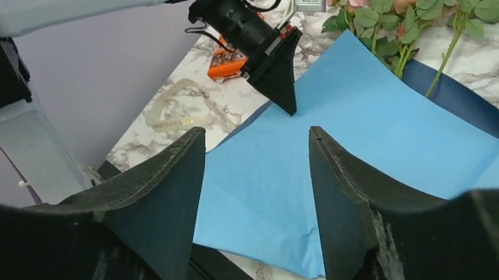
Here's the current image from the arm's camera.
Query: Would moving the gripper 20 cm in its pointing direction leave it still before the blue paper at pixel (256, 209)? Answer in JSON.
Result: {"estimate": false}
